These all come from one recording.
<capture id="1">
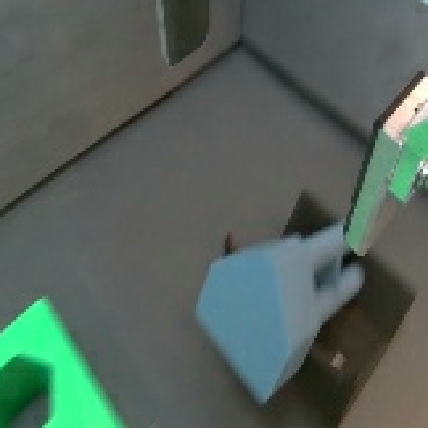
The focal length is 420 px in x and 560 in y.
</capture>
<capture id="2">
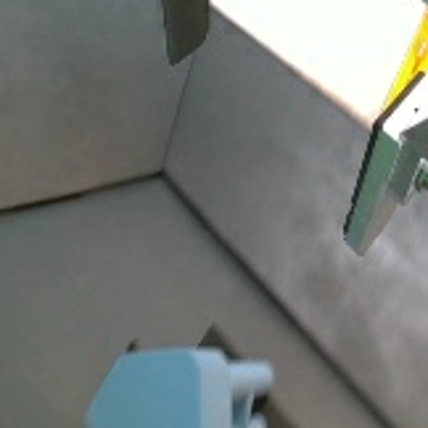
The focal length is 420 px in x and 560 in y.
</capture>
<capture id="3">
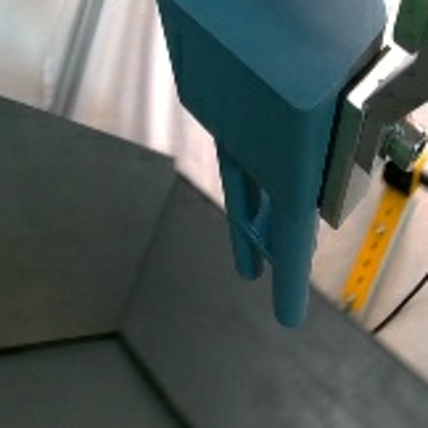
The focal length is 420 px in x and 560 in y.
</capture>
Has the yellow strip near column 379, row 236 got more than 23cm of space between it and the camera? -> yes
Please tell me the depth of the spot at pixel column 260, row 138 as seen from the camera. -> 13.0cm
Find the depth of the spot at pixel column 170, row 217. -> 62.2cm
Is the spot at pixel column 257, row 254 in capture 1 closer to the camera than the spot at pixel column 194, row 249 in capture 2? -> yes
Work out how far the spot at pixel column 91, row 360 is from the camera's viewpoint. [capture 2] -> 34.6cm
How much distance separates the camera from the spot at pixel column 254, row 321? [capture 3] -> 51.1cm
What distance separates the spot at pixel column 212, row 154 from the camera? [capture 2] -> 54.8cm
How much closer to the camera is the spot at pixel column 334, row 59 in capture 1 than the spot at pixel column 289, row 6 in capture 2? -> 17.9cm
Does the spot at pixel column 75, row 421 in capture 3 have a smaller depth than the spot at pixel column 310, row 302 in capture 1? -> no
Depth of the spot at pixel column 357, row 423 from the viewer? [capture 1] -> 31.5cm
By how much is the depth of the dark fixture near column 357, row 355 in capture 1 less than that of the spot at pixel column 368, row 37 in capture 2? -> 23.9cm
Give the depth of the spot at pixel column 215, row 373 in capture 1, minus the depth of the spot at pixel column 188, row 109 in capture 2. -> -24.1cm
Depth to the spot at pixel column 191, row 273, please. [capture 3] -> 56.3cm
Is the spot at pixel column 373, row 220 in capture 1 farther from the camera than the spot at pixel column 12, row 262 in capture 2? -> no
